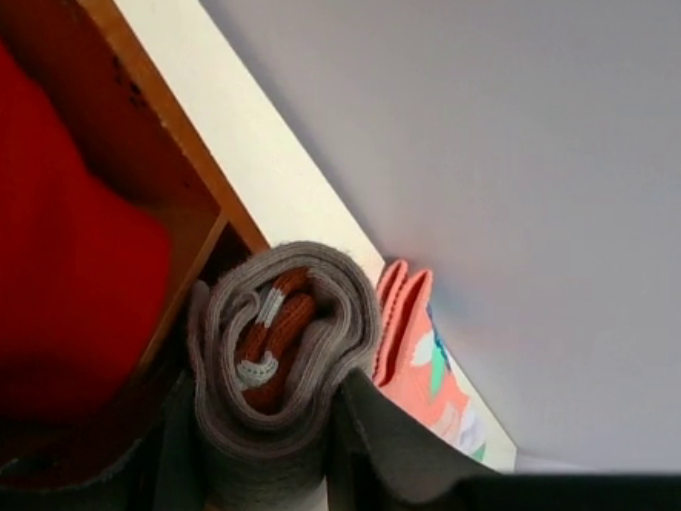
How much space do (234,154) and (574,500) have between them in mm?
202

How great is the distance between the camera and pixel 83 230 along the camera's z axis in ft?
0.375

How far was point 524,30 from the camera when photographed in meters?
0.189

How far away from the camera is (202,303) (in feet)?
0.416

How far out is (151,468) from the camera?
0.070 metres

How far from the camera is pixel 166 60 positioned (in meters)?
0.188

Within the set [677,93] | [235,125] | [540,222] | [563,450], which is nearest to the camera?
[677,93]

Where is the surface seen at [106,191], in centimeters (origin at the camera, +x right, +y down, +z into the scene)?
(-4.9, -1.3, 12.4)

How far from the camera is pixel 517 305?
14.92 inches

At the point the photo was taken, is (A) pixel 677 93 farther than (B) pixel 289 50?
No

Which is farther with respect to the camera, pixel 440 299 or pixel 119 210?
pixel 440 299

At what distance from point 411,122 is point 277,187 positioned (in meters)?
0.059

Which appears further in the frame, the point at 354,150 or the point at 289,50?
the point at 354,150

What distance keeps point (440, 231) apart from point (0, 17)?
0.801 feet

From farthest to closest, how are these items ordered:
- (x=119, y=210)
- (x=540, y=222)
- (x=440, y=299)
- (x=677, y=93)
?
(x=440, y=299) > (x=540, y=222) > (x=677, y=93) > (x=119, y=210)

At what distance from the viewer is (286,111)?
25.0 centimetres

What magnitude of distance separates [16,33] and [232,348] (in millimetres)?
71

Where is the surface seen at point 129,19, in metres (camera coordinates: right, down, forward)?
(-0.061, -0.069, 0.173)

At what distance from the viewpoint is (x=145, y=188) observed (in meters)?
0.137

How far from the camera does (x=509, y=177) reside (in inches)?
10.25

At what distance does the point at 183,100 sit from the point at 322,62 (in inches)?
2.24

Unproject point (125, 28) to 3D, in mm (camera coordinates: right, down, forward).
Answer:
(-39, -41, 108)
